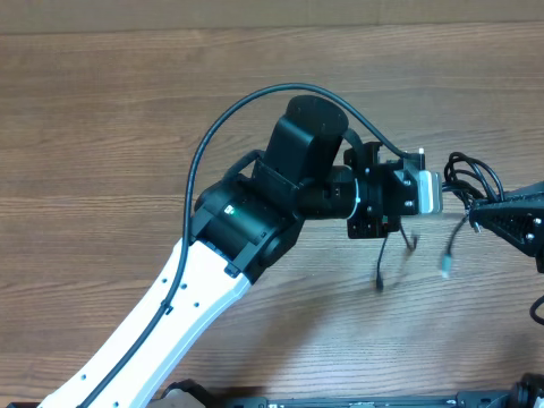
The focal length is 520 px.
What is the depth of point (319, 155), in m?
0.457
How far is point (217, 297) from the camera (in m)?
0.421
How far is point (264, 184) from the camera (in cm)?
47.3
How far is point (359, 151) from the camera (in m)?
0.558
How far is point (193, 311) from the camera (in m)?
0.414
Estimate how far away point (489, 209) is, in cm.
52.5
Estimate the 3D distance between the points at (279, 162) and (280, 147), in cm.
1.5
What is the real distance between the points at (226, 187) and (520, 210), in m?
0.285
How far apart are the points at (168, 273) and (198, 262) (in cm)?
2.7
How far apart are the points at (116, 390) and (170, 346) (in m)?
0.049
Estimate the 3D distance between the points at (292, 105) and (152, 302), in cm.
20.2
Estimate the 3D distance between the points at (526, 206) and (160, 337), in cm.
35.7
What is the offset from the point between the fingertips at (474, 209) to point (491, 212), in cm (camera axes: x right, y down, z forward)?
1.4, 0.3, -1.2
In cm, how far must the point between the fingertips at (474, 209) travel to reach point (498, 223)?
2.8
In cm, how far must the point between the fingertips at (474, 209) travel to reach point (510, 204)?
3.7
